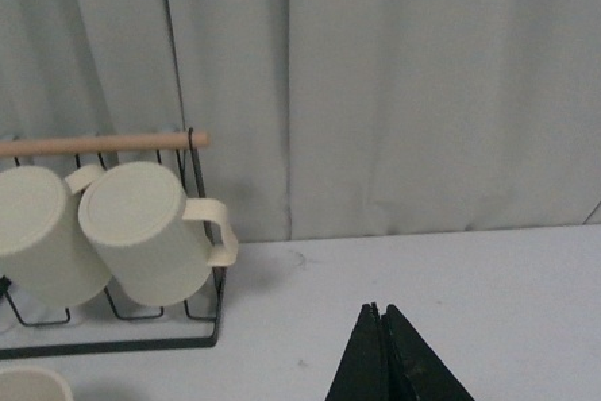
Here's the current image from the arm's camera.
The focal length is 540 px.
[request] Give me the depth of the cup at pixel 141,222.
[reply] 37.8 centimetres
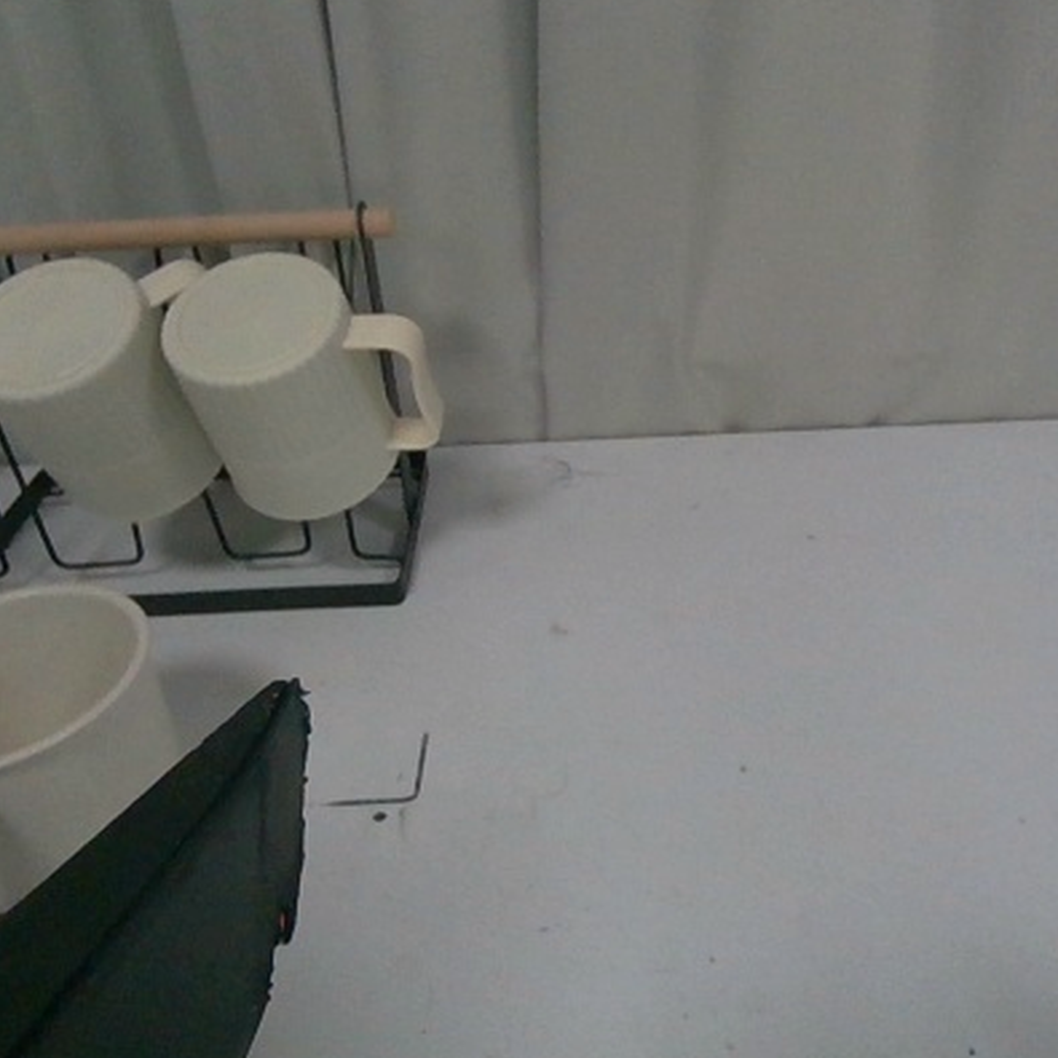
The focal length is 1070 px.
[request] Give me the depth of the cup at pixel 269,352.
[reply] 42.8 centimetres
